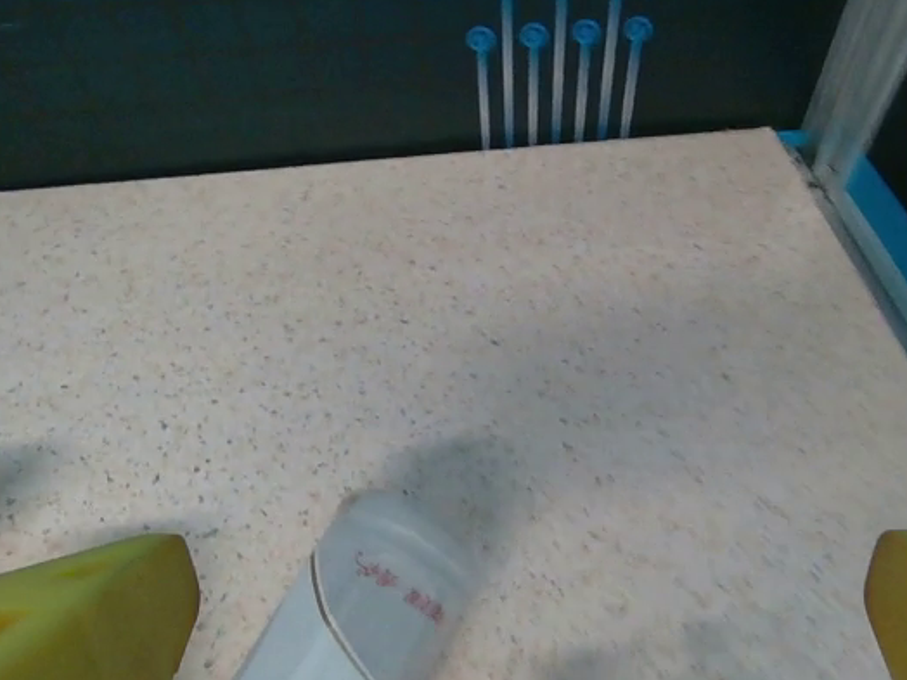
the frosted white bottle distance from fingertips - 7.2 in
